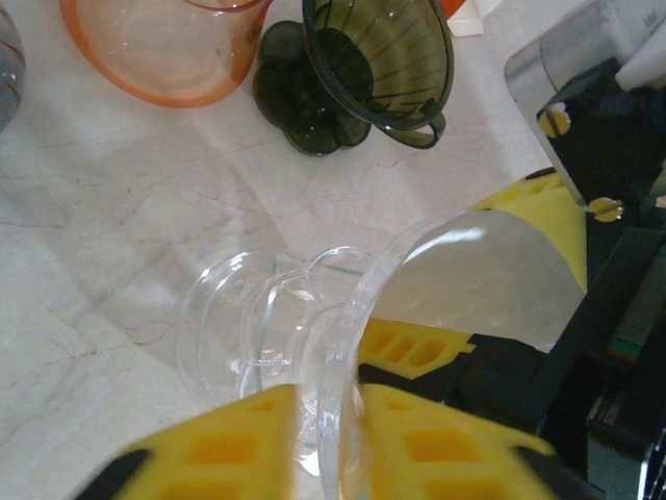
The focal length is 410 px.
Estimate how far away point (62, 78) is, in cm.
21.3
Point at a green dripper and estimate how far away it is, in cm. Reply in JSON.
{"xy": [376, 61], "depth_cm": 27.6}
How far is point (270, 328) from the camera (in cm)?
26.4
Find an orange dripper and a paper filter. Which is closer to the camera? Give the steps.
Orange dripper: at (156, 52), depth ≈ 23.9 cm
Paper filter: at (489, 276), depth ≈ 14.8 cm
Compare the depths: 14.8 < 23.9
Answer: paper filter
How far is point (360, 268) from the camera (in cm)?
30.3
